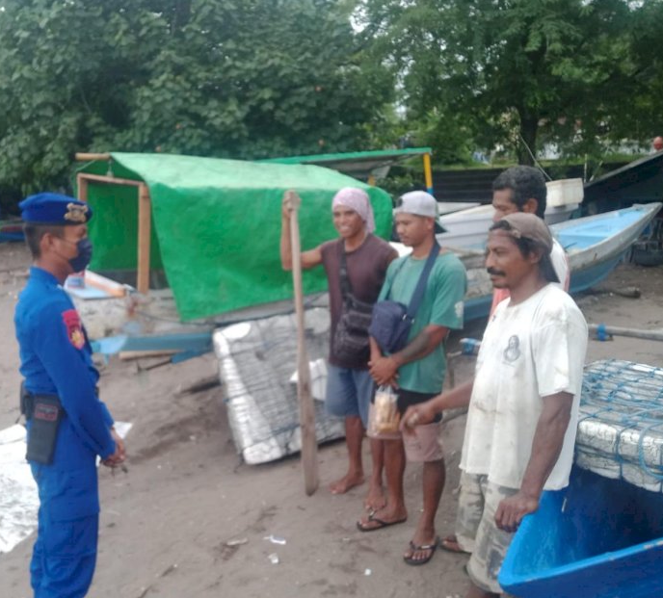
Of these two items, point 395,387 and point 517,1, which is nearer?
point 395,387

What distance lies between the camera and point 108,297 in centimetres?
522

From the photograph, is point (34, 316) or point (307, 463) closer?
point (34, 316)

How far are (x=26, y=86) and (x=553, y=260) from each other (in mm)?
8898

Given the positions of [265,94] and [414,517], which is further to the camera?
[265,94]

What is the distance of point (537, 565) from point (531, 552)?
5 centimetres

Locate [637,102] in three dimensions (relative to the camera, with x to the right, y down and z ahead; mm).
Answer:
(4291, -2757, 10740)

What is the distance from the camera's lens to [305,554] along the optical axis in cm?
399

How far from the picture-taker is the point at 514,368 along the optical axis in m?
2.49

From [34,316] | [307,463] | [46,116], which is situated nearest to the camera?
[34,316]

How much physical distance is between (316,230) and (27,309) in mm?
2793

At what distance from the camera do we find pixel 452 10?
908cm

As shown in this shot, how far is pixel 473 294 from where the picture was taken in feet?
22.2

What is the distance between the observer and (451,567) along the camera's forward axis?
11.9 ft

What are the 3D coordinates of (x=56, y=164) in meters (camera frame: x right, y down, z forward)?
(-3.64, -1.78, 10.01)

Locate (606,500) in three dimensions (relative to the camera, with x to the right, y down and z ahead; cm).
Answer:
(113, 83, 312)

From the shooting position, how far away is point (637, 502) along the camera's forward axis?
10.4ft

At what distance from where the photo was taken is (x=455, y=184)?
43.4 feet

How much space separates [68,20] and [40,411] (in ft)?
25.0

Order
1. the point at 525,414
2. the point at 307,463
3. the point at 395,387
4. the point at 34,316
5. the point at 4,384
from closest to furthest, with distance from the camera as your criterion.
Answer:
the point at 525,414 < the point at 34,316 < the point at 395,387 < the point at 307,463 < the point at 4,384

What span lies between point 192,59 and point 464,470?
25.2ft

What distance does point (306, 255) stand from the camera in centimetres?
469

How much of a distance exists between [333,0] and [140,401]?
237 inches
